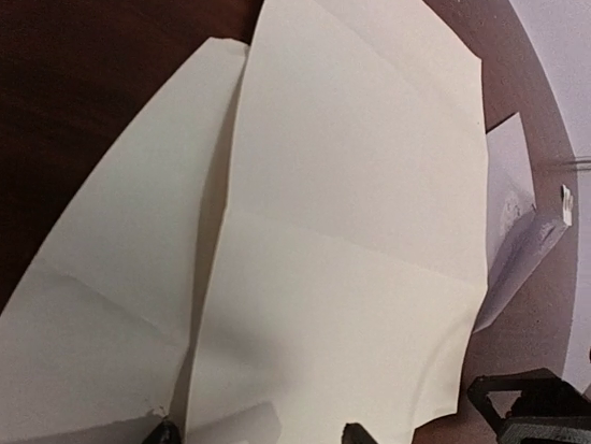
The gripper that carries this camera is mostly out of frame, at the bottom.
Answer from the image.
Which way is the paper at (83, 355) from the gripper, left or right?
Confirmed: left.
